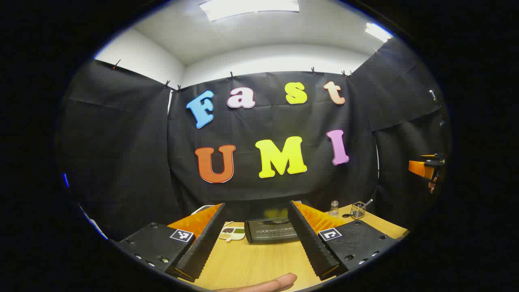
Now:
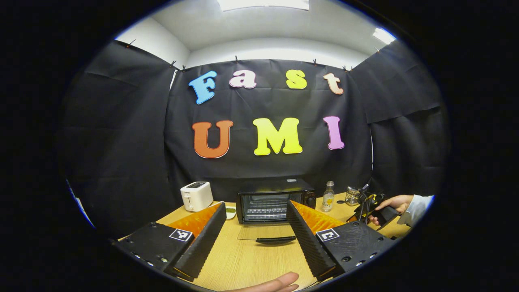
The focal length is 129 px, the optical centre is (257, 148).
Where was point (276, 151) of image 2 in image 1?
[281, 172]
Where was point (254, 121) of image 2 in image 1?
[257, 144]
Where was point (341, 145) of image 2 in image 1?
[346, 159]
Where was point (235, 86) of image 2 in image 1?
[234, 107]
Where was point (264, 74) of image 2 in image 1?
[262, 90]
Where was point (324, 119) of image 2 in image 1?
[327, 134]
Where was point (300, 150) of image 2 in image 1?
[304, 169]
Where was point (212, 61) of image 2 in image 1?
[207, 77]
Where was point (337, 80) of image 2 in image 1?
[338, 88]
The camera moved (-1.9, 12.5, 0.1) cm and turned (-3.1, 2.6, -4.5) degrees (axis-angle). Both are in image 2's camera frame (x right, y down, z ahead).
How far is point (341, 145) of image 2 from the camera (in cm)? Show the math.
Match in image 1: (346, 159)
Lens distortion: too large to triangulate
Depth ~ 81.9 cm
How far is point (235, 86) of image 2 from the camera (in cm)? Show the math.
Match in image 1: (234, 107)
Lens distortion: too large to triangulate
Depth ~ 90.1 cm
